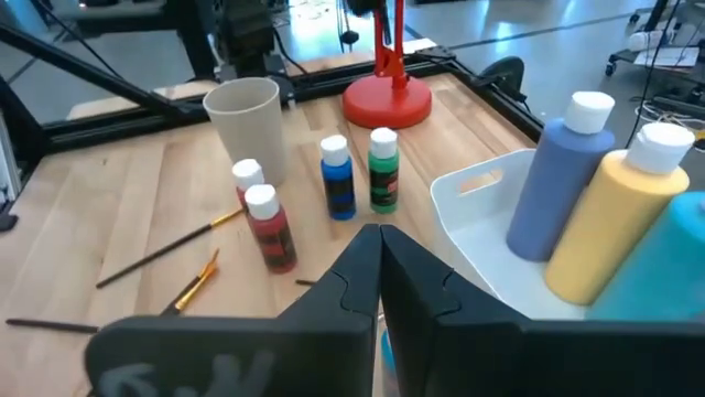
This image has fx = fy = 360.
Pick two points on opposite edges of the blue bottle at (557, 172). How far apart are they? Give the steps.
Physical size ≈ 16.3 cm
Edges: (513, 251), (603, 93)
Size in the image = √((603 - 513)² + (251 - 93)²) = 182 px
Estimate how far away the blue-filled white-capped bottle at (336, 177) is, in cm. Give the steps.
Physical size ≈ 3.2 cm
Edges: (322, 180), (352, 175)
Size in the image = √((352 - 322)² + (180 - 175)²) = 30 px
Distance from the camera = focal length · physical size / size in the image = 360 · 3.2 / 30 = 38.4 cm
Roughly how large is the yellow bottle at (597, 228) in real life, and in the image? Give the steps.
Physical size ≈ 16.2 cm
Edges: (550, 287), (682, 127)
Size in the image = √((682 - 550)² + (287 - 127)²) = 207 px
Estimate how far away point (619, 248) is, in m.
0.260
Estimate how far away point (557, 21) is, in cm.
313.4
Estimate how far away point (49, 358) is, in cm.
32.1
